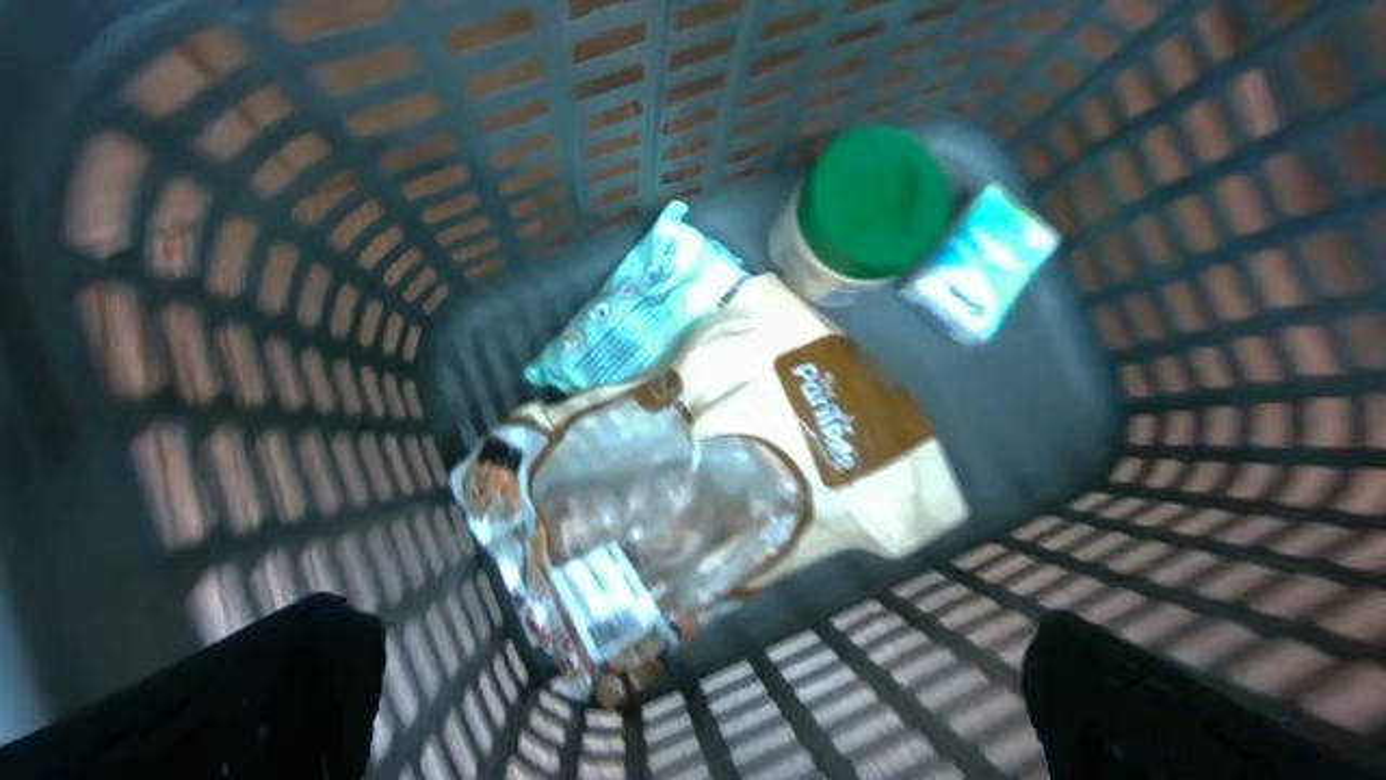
Question: Would moving the teal packet @ [629, 304] rightward in the camera view bring it horizontally closer to the green-capped jar?
Answer: yes

Question: To set a cup at the far right of the pair in the image, next to which object should it go, the green-capped jar or the teal packet @ [629, 304]?
Answer: the green-capped jar

